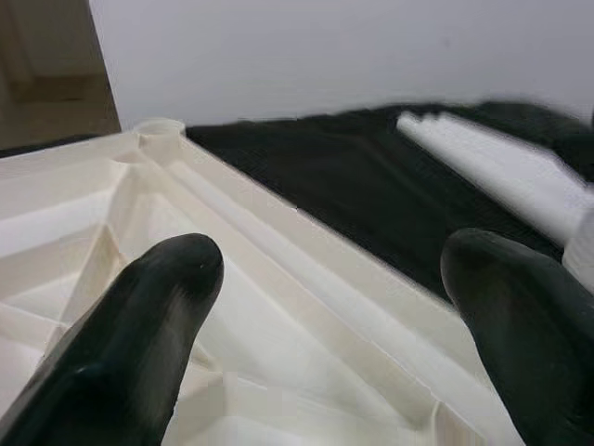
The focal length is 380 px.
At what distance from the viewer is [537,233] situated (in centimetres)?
31.6

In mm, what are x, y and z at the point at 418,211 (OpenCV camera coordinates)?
(105, -7, 337)

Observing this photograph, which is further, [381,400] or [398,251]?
[398,251]

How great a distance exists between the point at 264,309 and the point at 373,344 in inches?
2.89

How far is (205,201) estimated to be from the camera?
12.84 inches

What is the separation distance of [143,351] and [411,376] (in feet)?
0.536

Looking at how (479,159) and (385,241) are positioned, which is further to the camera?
(479,159)

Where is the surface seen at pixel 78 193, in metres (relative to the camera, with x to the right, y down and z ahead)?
(-0.196, -0.022, 0.322)

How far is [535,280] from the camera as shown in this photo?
68 mm

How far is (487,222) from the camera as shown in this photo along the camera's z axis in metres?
0.324

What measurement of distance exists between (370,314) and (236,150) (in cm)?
28.1

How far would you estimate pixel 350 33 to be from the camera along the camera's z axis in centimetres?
52.7

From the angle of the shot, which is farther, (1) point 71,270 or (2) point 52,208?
(2) point 52,208

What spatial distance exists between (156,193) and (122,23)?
0.770 ft

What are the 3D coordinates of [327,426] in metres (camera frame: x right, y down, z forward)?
(0.011, 0.096, 0.171)

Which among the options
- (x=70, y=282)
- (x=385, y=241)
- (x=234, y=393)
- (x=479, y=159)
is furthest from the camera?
(x=479, y=159)

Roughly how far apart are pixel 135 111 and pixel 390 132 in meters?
0.335

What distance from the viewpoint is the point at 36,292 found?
223 mm

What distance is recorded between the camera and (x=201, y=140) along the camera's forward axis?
18.22 inches

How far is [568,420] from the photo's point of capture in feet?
0.194

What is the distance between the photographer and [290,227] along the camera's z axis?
286 mm

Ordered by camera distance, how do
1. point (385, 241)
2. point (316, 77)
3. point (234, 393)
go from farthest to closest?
1. point (316, 77)
2. point (385, 241)
3. point (234, 393)
